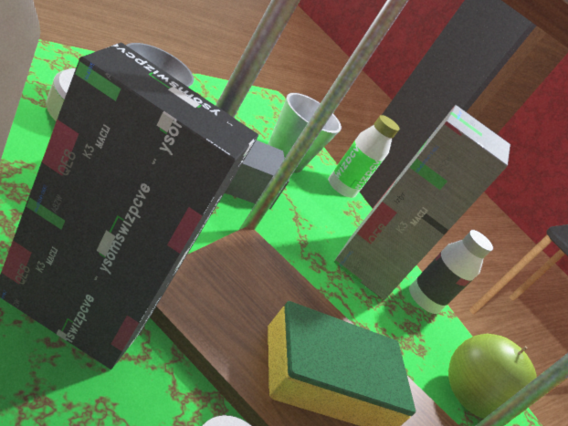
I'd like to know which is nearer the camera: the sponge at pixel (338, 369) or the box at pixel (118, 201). the box
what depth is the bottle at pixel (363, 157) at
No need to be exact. 73 cm
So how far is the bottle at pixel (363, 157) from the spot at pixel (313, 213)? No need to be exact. 11 cm
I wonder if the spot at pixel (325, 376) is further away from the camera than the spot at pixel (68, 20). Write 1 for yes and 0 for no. 0
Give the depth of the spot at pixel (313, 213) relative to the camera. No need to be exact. 69 cm
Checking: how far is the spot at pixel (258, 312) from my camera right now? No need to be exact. 49 cm
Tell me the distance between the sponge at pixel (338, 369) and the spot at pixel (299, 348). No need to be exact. 3 cm
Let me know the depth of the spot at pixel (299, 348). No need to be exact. 43 cm
